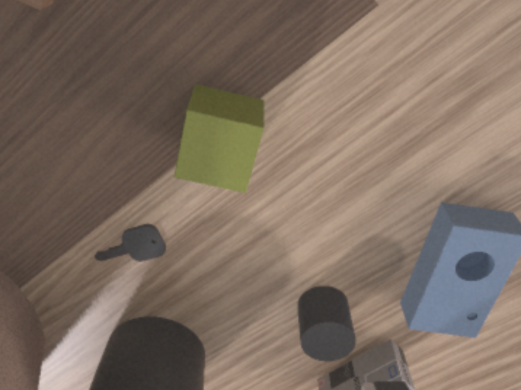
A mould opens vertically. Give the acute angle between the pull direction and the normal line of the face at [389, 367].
89°.

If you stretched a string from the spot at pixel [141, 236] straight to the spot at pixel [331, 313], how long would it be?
143mm.

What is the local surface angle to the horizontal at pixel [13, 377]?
78°.

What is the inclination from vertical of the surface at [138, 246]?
90°.

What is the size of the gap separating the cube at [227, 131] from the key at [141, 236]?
67mm.

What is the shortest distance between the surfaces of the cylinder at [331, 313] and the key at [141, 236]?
108mm.

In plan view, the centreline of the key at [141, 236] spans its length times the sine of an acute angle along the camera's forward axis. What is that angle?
19°.

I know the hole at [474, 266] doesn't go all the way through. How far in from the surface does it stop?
14mm.

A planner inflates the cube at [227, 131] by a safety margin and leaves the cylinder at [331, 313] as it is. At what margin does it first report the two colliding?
117mm.

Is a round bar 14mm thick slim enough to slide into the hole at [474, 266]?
Yep.

